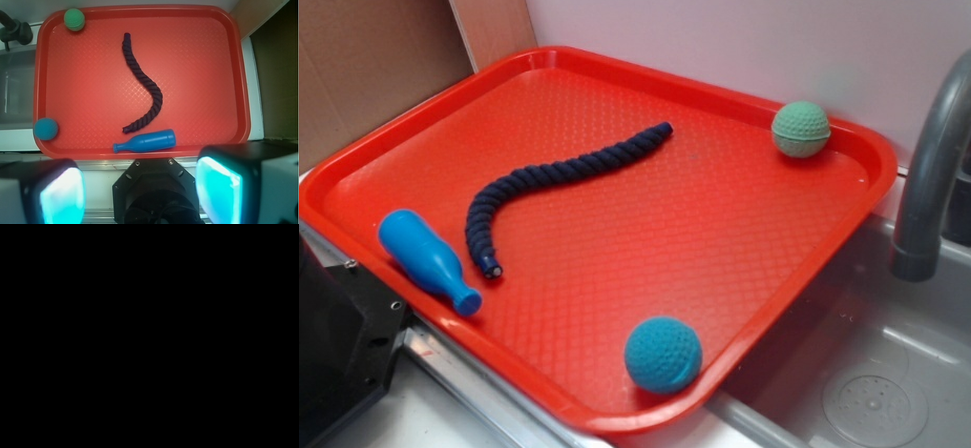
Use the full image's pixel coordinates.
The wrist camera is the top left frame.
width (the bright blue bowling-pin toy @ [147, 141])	32 mm
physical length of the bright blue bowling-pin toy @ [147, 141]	111 mm
